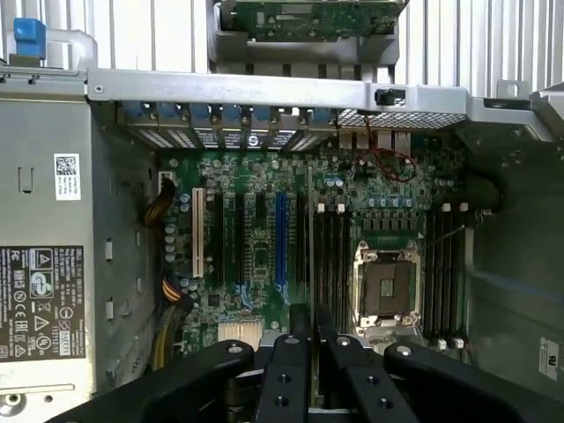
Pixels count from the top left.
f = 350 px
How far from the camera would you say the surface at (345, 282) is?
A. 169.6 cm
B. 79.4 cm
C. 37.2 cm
C
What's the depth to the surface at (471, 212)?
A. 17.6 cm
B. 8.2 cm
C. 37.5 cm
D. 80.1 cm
C
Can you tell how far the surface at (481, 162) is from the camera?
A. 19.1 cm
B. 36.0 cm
B
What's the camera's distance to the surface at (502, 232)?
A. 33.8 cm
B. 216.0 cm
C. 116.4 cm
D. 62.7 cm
A
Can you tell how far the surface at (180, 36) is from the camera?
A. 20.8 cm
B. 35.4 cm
B
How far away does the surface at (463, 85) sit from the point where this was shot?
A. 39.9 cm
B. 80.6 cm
A
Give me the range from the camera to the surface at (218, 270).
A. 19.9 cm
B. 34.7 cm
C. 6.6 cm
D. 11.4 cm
B
